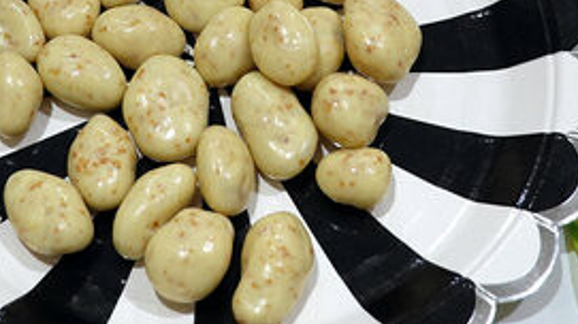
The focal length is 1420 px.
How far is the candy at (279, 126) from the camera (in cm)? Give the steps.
Opposite edges: (247, 73), (300, 174)
Physical size ≈ 3.0 cm
Size in pixels = √((300 − 247)² + (174 − 73)²) = 114 px
Depth = focal length × physical size / size in pixels = 1420 × 3.0 / 114 = 37.4 cm
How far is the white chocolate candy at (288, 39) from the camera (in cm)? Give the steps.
Opposite edges: (283, 2), (283, 87)
Physical size ≈ 2.5 cm
Size in pixels = 87 − 2 = 85 px
Depth = focal length × physical size / size in pixels = 1420 × 2.5 / 85 = 41.8 cm
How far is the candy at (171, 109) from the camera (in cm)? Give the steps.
Opposite edges: (165, 56), (165, 162)
Physical size ≈ 2.8 cm
Size in pixels = 162 − 56 = 106 px
Depth = focal length × physical size / size in pixels = 1420 × 2.8 / 106 = 37.5 cm
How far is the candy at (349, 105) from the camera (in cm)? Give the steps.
Opposite edges: (310, 109), (389, 109)
Physical size ≈ 2.2 cm
Size in pixels = 389 − 310 = 79 px
Depth = focal length × physical size / size in pixels = 1420 × 2.2 / 79 = 39.5 cm
